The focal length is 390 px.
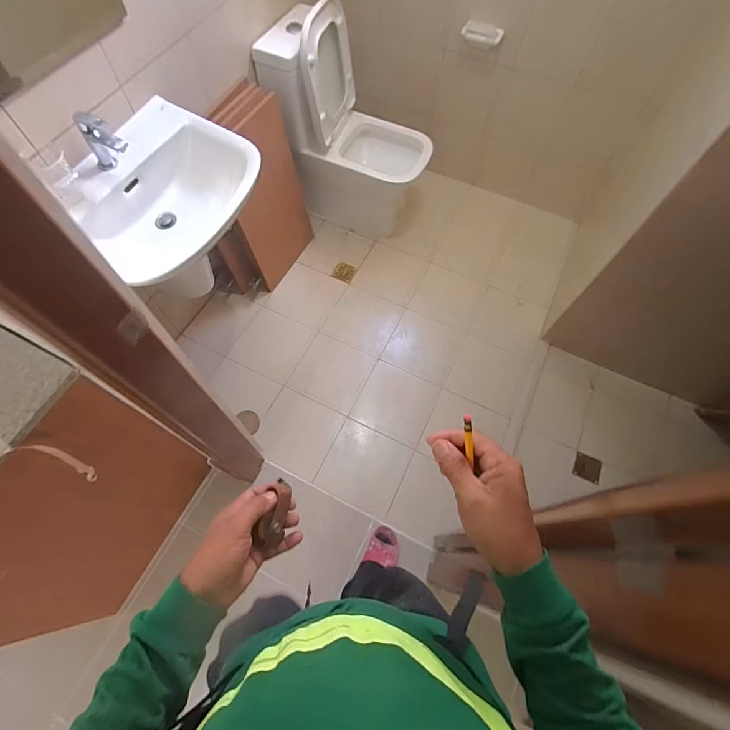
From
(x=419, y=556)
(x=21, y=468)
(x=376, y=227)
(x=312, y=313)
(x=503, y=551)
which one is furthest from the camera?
(x=376, y=227)

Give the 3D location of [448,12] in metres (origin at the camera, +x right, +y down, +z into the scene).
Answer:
(0.331, -1.407, 1.593)

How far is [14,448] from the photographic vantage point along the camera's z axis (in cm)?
63.8

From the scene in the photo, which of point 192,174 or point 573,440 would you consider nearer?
point 192,174

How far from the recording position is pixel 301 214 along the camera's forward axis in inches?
69.65

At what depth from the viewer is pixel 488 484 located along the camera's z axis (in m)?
0.377

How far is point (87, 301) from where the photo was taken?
52.6 centimetres

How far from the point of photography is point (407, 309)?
179.8cm

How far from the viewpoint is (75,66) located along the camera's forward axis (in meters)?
0.895

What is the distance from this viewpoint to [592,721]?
315 mm

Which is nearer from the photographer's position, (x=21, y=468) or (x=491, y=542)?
(x=491, y=542)

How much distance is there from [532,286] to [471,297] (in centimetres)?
29.1

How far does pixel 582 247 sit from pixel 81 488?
2.135 meters

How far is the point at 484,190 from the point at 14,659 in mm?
2853

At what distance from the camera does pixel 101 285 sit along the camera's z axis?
0.514 meters

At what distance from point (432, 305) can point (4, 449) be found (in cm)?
154.9

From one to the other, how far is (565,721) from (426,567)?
1063 mm

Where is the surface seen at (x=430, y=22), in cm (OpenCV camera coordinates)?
(27.0, -141.1, 163.9)

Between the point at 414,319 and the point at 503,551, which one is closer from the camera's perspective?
the point at 503,551

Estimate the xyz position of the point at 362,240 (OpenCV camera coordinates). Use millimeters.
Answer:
(-12, -609, 1925)

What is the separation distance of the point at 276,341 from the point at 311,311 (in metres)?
0.209

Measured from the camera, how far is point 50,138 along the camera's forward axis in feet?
2.947

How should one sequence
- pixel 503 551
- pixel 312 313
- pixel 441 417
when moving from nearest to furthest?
pixel 503 551 → pixel 441 417 → pixel 312 313
